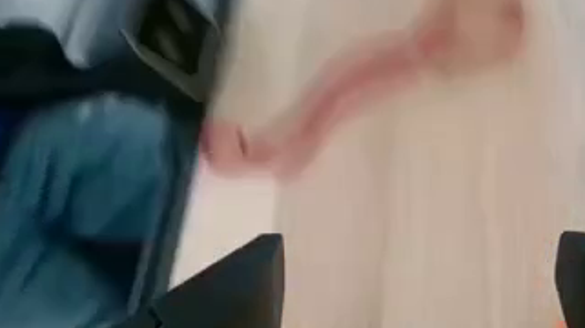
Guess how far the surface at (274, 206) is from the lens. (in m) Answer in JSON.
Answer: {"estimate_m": 0.228}
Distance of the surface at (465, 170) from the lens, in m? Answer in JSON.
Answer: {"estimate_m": 0.190}
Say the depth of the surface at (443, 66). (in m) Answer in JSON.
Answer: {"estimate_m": 0.215}
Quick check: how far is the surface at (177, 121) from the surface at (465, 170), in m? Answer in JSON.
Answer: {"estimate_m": 0.143}
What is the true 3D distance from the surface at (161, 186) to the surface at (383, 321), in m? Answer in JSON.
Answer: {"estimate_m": 0.130}
